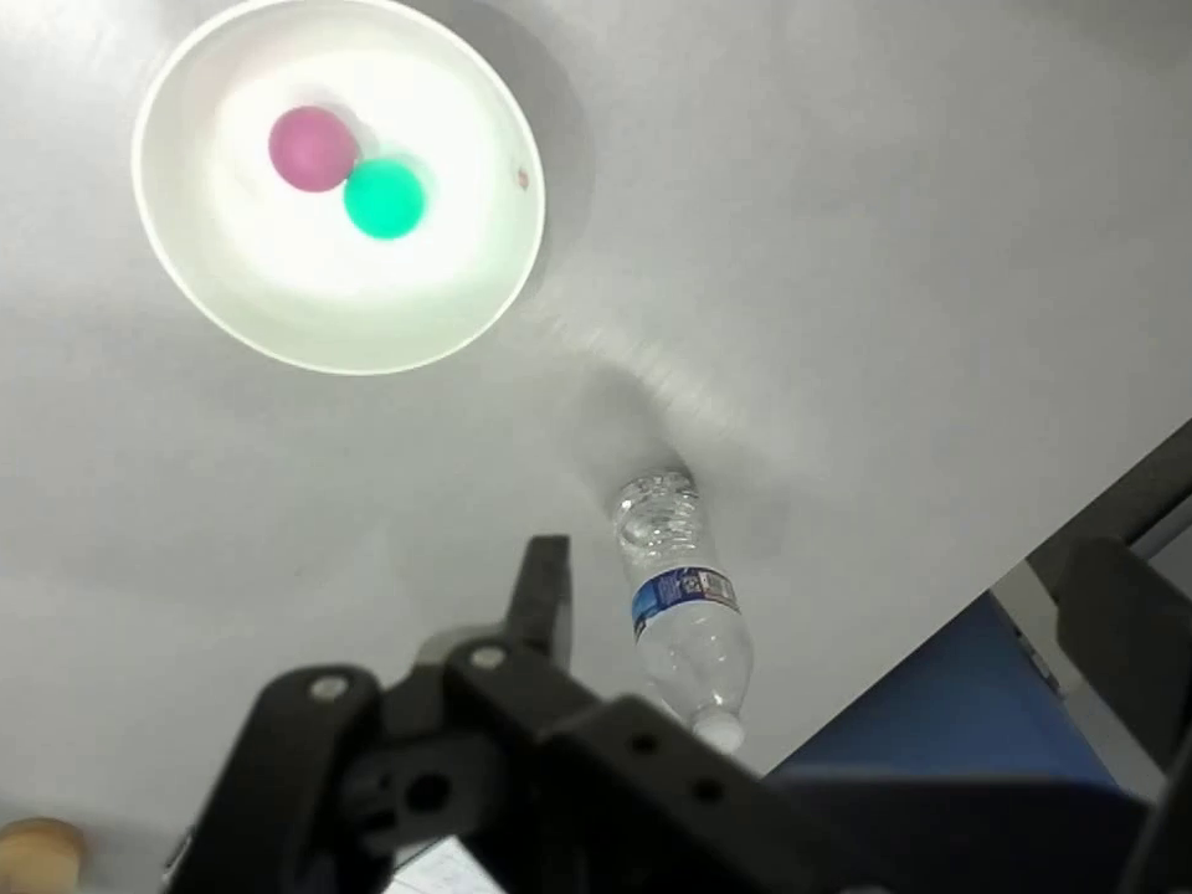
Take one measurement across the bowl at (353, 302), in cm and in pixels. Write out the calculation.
Real span ~ 17.7 cm
Edge pixels: (134, 187), (543, 187)
Span in the image = 543 - 134 = 409 px
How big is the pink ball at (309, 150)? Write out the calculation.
Real span ~ 3.9 cm
Edge pixels: (283, 177), (340, 120)
Span in the image = sqrt((340 - 283)**2 + (177 - 120)**2) = 81 px
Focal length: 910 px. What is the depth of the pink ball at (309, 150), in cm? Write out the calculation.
Depth = focal length * real span / span in the image = 910 * 3.9 / 81 = 43.8 cm
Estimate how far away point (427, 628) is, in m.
0.670
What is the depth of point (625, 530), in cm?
60.3
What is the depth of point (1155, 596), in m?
0.132
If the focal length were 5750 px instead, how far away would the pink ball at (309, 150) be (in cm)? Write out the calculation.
Depth = focal length * real span / span in the image = 5750 * 3.9 / 81 = 276.9 cm
